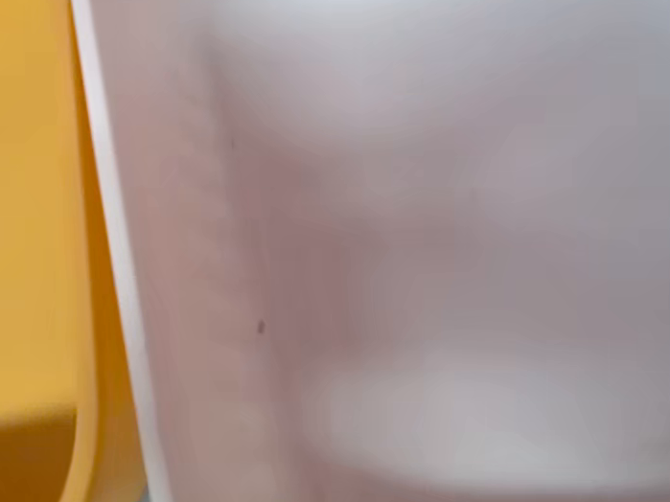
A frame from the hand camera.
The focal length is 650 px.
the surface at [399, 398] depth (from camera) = 185 millimeters
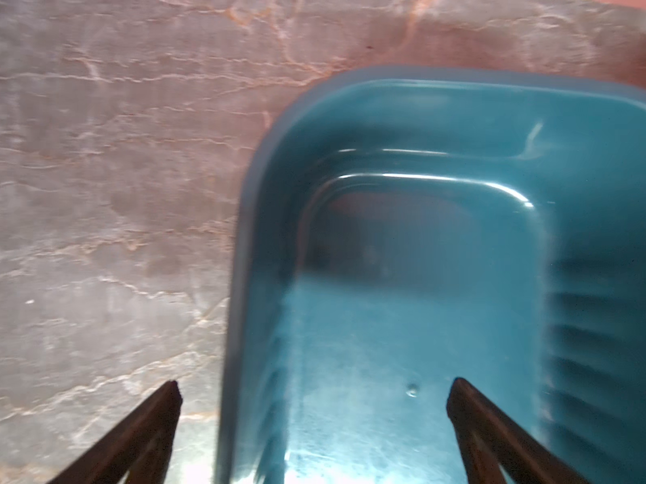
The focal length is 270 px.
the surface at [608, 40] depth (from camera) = 166 millimeters
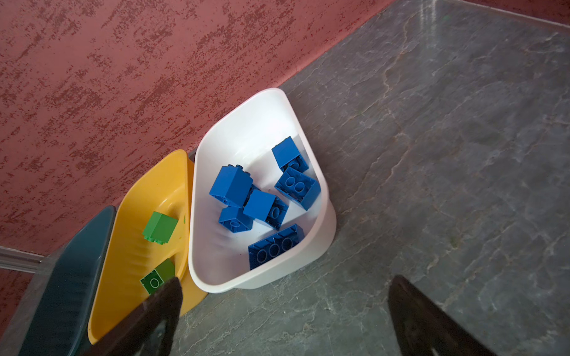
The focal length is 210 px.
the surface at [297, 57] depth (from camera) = 436 millimeters
